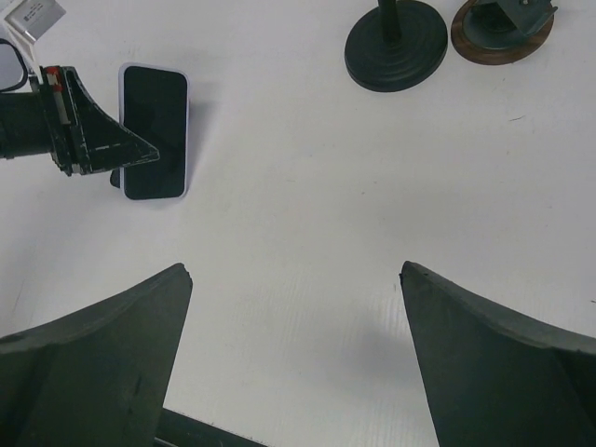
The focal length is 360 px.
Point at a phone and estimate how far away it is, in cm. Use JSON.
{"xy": [154, 92], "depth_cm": 42.5}
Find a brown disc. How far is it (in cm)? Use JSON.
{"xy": [485, 56], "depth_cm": 36.7}
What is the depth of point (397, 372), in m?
0.321
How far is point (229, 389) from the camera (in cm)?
37.0
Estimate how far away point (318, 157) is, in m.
0.407
